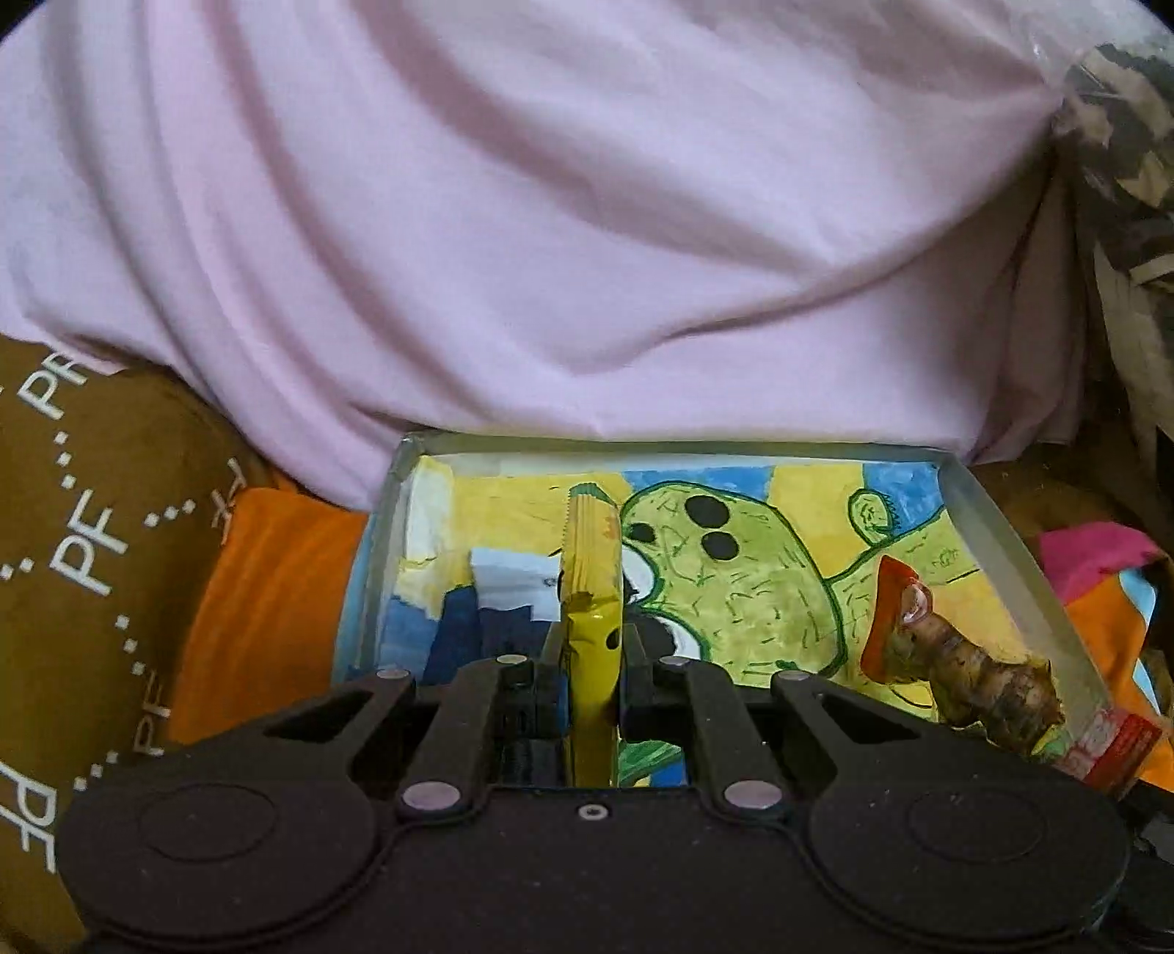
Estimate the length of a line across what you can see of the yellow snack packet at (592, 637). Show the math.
Real span: about 1.2 cm
Opposite edges: (563, 637), (621, 637)
Apparent span = 621 - 563 = 58 px
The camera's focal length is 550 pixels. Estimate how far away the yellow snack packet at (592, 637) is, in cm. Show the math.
Distance = focal length * real span / apparent span = 550 * 1.2 / 58 = 11.4 cm
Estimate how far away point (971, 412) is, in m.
0.324
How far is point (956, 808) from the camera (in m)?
0.049
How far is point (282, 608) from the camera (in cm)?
20.2
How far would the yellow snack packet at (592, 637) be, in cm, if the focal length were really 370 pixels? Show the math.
Distance = focal length * real span / apparent span = 370 * 1.2 / 58 = 7.7 cm
